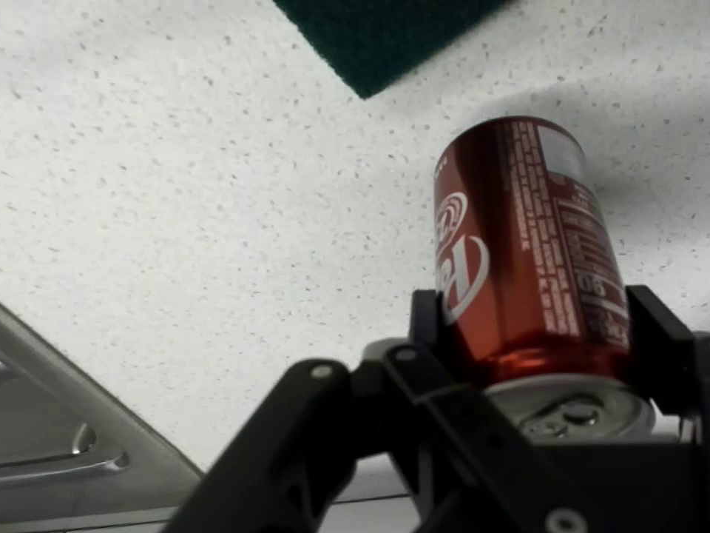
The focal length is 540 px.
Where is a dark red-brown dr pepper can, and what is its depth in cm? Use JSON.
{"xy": [533, 300], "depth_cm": 13.7}
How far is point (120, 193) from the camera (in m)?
0.26
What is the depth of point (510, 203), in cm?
15.8
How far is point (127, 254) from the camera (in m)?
0.29
